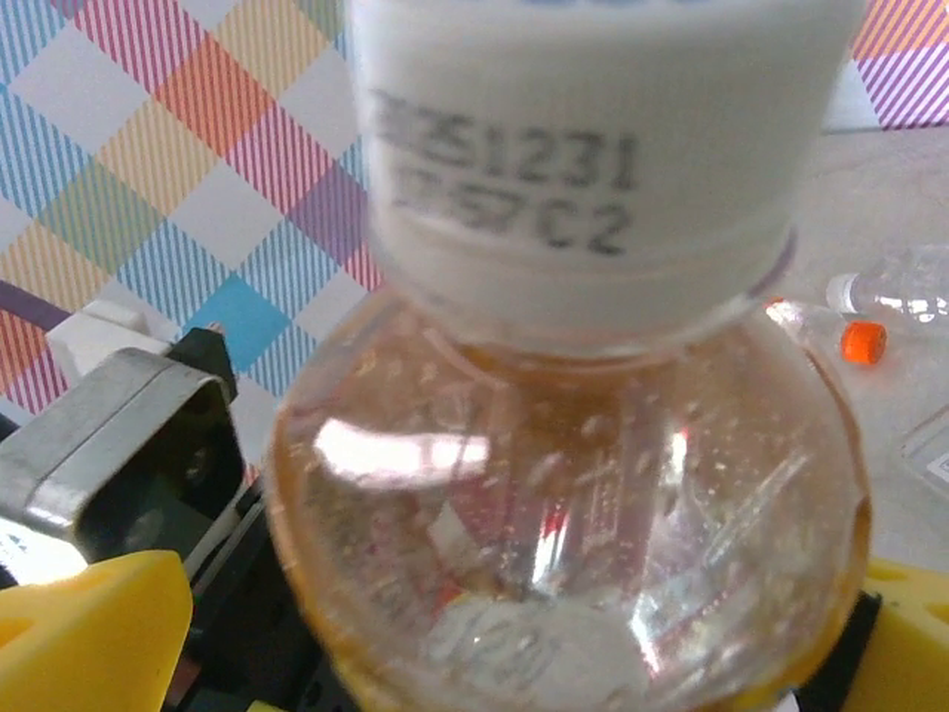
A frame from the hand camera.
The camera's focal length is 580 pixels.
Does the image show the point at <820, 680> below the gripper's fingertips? Yes
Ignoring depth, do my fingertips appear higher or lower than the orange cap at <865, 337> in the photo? Lower
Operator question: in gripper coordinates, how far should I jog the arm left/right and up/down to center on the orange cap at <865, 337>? Right: 0.281 m and down: 0.097 m
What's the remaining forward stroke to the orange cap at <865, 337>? 0.311 m
